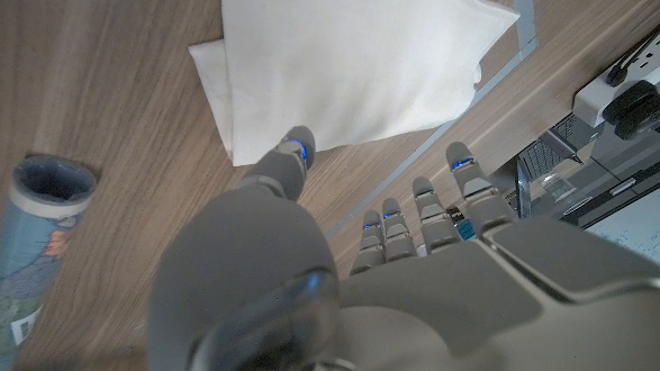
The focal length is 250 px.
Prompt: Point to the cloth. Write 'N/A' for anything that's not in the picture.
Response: (355, 57)

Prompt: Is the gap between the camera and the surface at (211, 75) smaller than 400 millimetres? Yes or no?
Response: Yes

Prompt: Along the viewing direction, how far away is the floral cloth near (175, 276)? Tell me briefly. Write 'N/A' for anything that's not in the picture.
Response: N/A

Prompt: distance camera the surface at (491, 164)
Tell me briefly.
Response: 508 millimetres, roughly.

